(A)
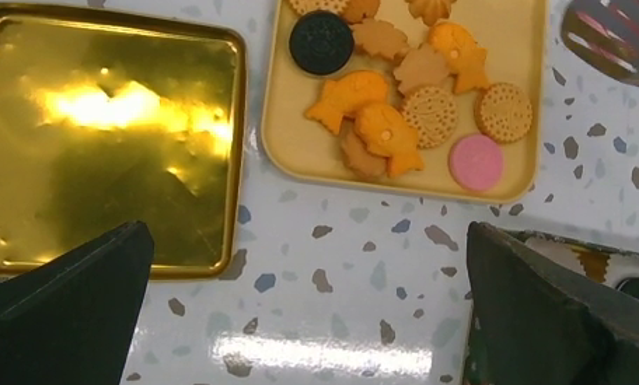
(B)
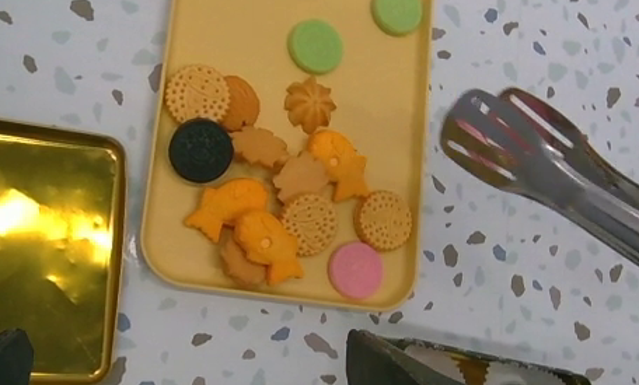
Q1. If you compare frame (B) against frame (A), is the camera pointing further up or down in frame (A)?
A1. down

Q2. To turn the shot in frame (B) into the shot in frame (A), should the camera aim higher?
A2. no

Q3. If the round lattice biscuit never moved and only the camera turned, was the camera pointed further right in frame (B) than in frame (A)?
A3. yes

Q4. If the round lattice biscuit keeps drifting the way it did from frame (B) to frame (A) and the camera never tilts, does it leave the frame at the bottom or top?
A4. top

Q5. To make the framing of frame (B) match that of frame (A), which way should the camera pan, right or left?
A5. left

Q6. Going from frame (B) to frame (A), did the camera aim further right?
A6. no

